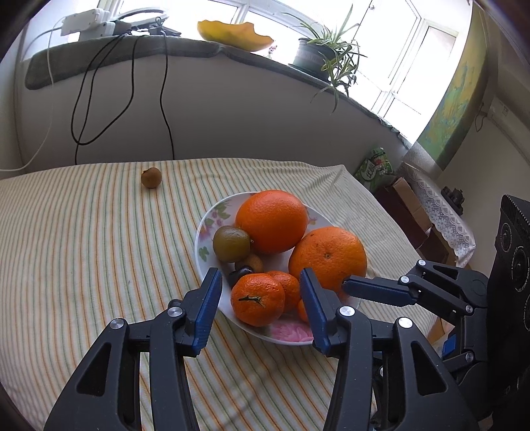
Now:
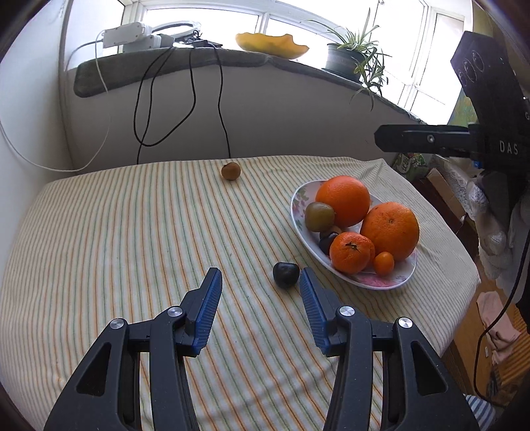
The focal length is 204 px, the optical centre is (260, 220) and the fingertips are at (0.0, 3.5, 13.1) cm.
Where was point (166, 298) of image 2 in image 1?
[67, 324]
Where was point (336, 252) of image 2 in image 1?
[235, 301]
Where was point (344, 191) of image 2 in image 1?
[268, 213]
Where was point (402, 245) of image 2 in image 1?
[338, 286]
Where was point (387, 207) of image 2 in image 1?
[326, 236]
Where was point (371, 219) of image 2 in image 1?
[302, 250]
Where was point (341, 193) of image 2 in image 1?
[263, 216]
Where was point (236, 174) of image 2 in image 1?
[155, 181]
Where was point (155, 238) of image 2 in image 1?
[63, 255]
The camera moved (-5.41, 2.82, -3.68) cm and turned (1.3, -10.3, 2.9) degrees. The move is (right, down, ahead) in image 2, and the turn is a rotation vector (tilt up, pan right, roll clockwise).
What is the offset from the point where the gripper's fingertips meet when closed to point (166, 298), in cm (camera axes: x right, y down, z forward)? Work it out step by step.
Same point in image 1: (67, 324)
Lens distortion: too large to triangulate
Depth ≈ 15.0 cm
Right of the camera ≈ -7.9 cm
Down from the camera ≈ 6.5 cm
From the fingertips = (right, down, depth) - fingertips = (-7.9, 6.5, 15.0) - (0.0, 3.5, 13.1) = (-7.9, 3.0, 1.9) cm
If I closed now, would that point be between the fingertips? no
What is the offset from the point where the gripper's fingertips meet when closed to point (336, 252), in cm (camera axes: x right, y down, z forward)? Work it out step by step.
Same point in image 1: (235, 301)
Lens distortion: too large to triangulate
Depth ≈ 15.9 cm
Right of the camera ≈ 6.2 cm
Down from the camera ≈ 2.6 cm
From the fingertips = (right, down, depth) - fingertips = (6.2, 2.6, 15.9) - (0.0, 3.5, 13.1) = (6.2, -0.9, 2.8) cm
If I closed now, would that point be between the fingertips? no
